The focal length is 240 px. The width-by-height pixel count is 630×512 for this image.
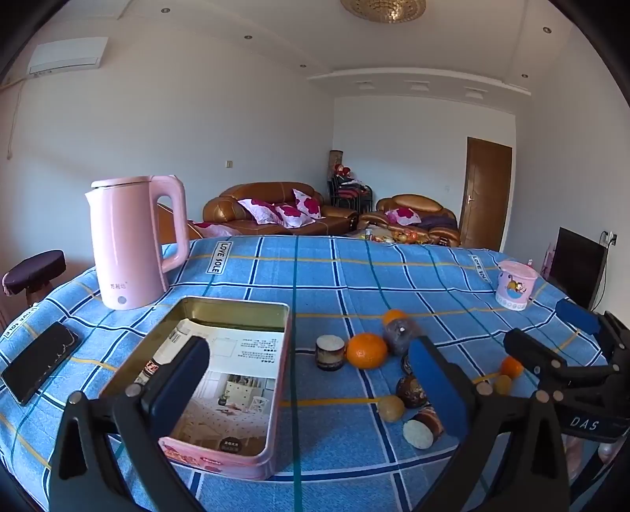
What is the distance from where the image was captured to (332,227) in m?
2.942

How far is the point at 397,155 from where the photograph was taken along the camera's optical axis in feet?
12.334

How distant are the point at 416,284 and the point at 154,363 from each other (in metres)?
0.462

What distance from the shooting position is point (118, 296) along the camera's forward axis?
303 mm

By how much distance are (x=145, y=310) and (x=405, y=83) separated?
4394 mm

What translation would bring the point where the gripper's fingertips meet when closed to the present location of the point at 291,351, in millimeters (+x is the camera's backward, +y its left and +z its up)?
(-147, 19, -63)

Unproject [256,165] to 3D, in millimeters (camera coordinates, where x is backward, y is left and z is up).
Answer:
(-2910, 682, 1364)

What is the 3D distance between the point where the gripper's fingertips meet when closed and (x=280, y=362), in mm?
84

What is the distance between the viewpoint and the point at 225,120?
2.298 metres

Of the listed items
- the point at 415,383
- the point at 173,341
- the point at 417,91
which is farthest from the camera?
the point at 417,91

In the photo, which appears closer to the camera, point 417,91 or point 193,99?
point 193,99

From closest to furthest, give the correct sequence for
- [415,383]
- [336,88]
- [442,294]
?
1. [415,383]
2. [442,294]
3. [336,88]

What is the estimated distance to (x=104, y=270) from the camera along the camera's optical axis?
0.949 ft

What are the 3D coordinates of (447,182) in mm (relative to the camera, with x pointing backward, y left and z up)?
(-3465, -2408, 1501)

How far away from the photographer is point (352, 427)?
0.178m

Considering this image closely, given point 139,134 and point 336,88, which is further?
point 336,88

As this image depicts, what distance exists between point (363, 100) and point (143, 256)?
4862 millimetres

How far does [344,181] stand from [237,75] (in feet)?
8.209

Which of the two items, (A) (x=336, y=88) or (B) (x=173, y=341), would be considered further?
(A) (x=336, y=88)

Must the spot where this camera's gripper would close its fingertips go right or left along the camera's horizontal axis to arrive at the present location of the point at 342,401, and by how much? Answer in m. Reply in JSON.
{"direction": "right", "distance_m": 0.034}

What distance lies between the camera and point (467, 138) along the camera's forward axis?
9.895ft

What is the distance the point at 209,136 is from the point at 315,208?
1.689 m

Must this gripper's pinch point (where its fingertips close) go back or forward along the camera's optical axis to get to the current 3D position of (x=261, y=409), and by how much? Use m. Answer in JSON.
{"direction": "forward", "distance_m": 0.063}

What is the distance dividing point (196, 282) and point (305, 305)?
20.7 centimetres

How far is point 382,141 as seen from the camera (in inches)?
150.06

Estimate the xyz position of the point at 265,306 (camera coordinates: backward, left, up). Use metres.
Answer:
(-0.292, 0.053, -0.046)

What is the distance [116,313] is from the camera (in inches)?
11.75
